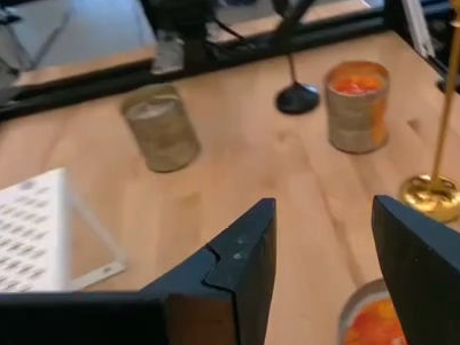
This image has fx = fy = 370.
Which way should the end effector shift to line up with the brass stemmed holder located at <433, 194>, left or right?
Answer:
Right.
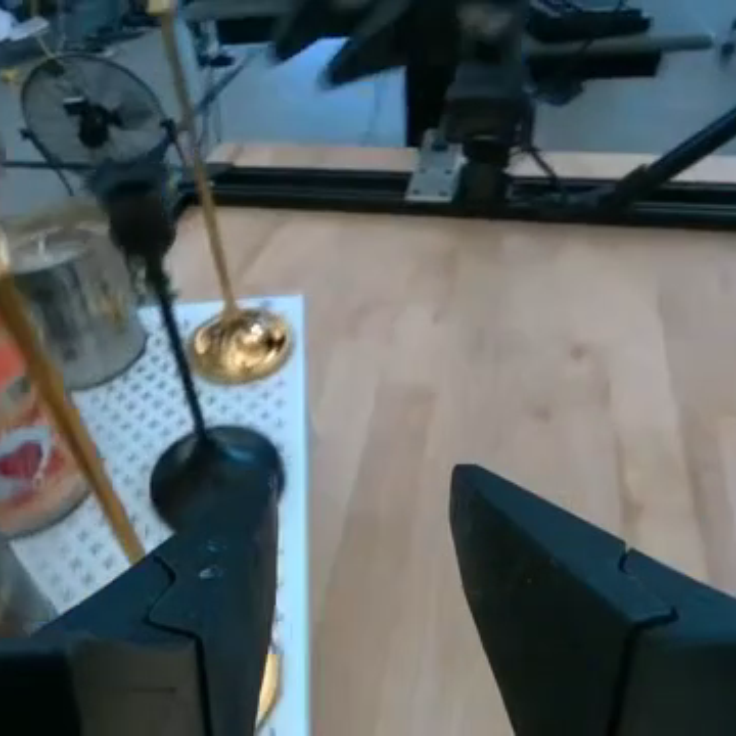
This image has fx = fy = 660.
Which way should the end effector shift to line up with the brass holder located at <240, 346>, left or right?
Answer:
Left.
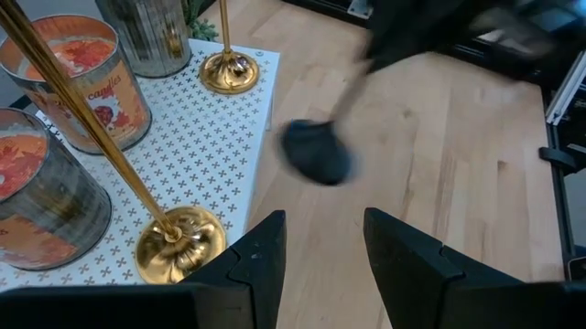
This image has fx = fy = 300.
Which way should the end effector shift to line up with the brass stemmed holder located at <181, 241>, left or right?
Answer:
Left.
